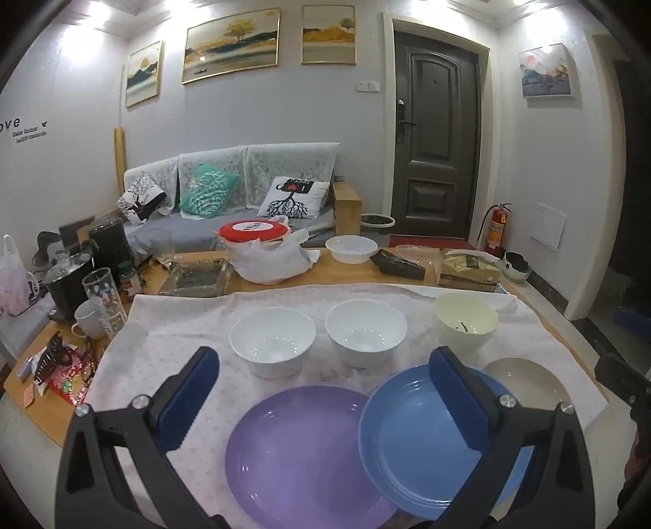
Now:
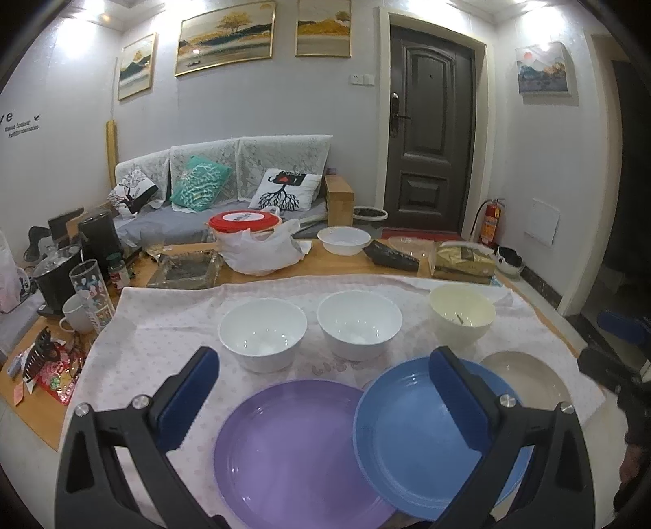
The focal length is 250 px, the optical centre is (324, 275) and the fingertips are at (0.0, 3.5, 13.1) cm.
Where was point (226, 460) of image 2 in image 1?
[237, 461]
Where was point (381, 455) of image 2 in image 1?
[384, 457]
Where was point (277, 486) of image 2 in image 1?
[284, 486]
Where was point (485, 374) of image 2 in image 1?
[485, 375]
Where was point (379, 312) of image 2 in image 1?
[385, 320]
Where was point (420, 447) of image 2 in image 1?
[422, 448]
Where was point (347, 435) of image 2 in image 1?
[353, 438]
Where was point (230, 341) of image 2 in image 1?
[241, 348]
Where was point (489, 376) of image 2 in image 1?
[491, 381]
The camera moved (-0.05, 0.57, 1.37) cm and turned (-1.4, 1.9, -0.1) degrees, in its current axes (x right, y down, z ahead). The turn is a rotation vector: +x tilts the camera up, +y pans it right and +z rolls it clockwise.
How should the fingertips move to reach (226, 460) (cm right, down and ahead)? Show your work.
Same point in image 1: (237, 461)
Lens distortion: too large to triangulate
Depth by eye ≈ 18.5 cm
Right of the camera ≈ -9.8 cm
Down from the camera ≈ 18.5 cm
From the fingertips = (right, down, depth) - fingertips = (-9.8, 18.5, 18.5) - (0.0, 3.5, 13.1) = (-9.8, 15.0, 5.4) cm
Between the fingers? no
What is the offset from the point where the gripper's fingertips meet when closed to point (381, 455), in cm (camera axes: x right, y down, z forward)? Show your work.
Same point in image 1: (384, 457)
Lens distortion: too large to triangulate
Depth by eye ≈ 19.8 cm
Right of the camera ≈ 5.7 cm
Down from the camera ≈ 18.0 cm
From the fingertips = (right, down, depth) - fingertips = (5.7, 18.0, 19.8) - (0.0, 3.5, 13.1) = (5.7, 14.5, 6.7) cm
Between the fingers? no
